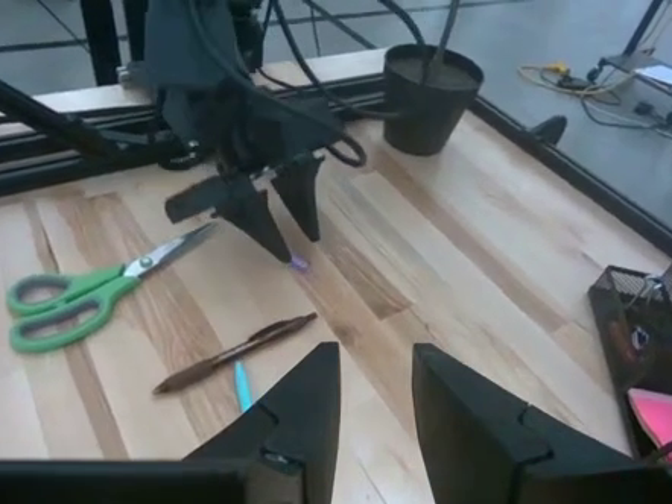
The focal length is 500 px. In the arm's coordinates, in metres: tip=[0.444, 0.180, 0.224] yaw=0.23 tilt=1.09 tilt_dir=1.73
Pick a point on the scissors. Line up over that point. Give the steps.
Scissors: pixel (90, 293)
Spot straight below the gripper: below the image
Error right in the image: about -0.174 m
Error up in the image: about 0.196 m
Image right, in the arm's axes = (cos(yaw), sin(yaw)) = (cos(0.23), sin(0.23)) = (0.974, 0.228)
Image up, in the arm's axes = (-sin(yaw), cos(yaw)) = (-0.228, 0.974)
Move = error right * image right + error up * image up = -0.174 * (0.974, 0.228) + 0.196 * (-0.228, 0.974) = (-0.214, 0.151) m
New position = tip + move = (0.444, 0.180) + (-0.214, 0.151) = (0.230, 0.331) m
Length of the move = sqrt((-0.214)^2 + 0.151^2) = 0.262 m
Already lined up (within 0.02 m)? 0.262 >= 0.02, so no
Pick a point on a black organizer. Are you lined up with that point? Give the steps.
Black organizer: pixel (665, 366)
Spot straight below the gripper: below the image
Error right in the image: about 0.307 m
Error up in the image: about 0.160 m
Image right, in the arm's axes = (cos(yaw), sin(yaw)) = (cos(0.23), sin(0.23)) = (0.974, 0.228)
Image up, in the arm's axes = (-sin(yaw), cos(yaw)) = (-0.228, 0.974)
Move = error right * image right + error up * image up = 0.307 * (0.974, 0.228) + 0.160 * (-0.228, 0.974) = (0.263, 0.226) m
New position = tip + move = (0.444, 0.180) + (0.263, 0.226) = (0.707, 0.406) m
Length of the move = sqrt(0.263^2 + 0.226^2) = 0.347 m
Lined up (within 0.02 m)? 0.347 >= 0.02, so no
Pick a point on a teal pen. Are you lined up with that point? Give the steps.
Teal pen: pixel (239, 365)
Spot straight below the gripper: below the image
Error right in the image: about -0.046 m
Error up in the image: about 0.142 m
Image right, in the arm's axes = (cos(yaw), sin(yaw)) = (cos(0.23), sin(0.23)) = (0.974, 0.228)
Image up, in the arm's axes = (-sin(yaw), cos(yaw)) = (-0.228, 0.974)
Move = error right * image right + error up * image up = -0.046 * (0.974, 0.228) + 0.142 * (-0.228, 0.974) = (-0.077, 0.128) m
New position = tip + move = (0.444, 0.180) + (-0.077, 0.128) = (0.367, 0.308) m
Length of the move = sqrt((-0.077)^2 + 0.128^2) = 0.149 m
Lined up (within 0.02 m)? 0.149 >= 0.02, so no
